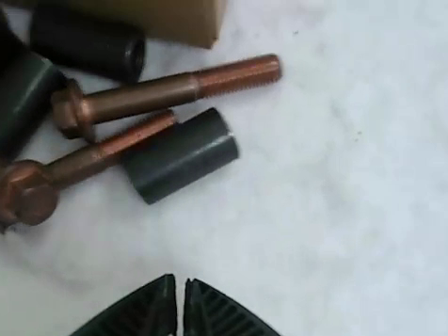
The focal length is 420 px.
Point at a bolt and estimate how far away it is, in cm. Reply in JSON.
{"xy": [170, 89], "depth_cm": 13.1}
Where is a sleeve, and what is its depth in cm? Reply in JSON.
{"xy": [180, 155], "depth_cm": 12.2}
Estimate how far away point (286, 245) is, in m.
0.133
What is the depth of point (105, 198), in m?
0.138
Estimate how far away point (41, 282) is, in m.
0.136
